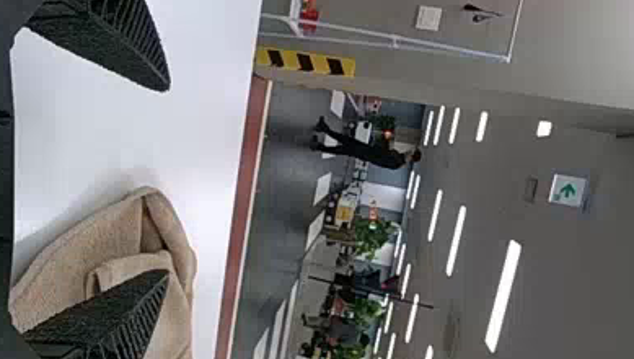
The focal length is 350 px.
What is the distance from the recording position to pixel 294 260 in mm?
5853

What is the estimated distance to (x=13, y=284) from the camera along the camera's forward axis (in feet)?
0.785

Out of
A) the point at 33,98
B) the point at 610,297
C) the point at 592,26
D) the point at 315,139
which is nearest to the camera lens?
the point at 33,98

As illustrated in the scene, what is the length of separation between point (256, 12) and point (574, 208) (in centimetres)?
331.8

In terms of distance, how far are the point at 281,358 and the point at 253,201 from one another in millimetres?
4112

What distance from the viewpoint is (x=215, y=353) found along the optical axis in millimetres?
3047

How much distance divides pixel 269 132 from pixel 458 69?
190.1 centimetres

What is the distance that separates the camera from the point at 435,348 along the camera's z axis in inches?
246.67

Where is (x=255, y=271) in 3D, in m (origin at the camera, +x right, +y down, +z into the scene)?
(-0.660, 0.983, 3.752)

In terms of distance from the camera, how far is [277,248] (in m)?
4.609

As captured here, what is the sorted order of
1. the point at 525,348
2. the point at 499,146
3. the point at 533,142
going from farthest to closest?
the point at 499,146, the point at 533,142, the point at 525,348

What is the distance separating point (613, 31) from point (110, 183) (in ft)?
7.938

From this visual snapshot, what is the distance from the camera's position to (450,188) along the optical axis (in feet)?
24.948

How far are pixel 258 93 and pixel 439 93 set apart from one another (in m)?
1.422

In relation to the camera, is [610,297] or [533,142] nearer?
[610,297]

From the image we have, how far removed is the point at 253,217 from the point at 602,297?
279.5 centimetres

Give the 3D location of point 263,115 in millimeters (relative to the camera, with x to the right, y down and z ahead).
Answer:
(-475, -569, 3111)

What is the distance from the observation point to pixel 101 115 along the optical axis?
289mm

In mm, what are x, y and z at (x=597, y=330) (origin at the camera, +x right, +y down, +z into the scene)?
(1929, 1038, 2445)

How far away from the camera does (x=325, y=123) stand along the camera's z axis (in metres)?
5.959

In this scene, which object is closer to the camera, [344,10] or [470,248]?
[344,10]

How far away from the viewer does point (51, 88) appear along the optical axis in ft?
0.787

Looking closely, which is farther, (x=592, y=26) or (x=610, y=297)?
(x=610, y=297)
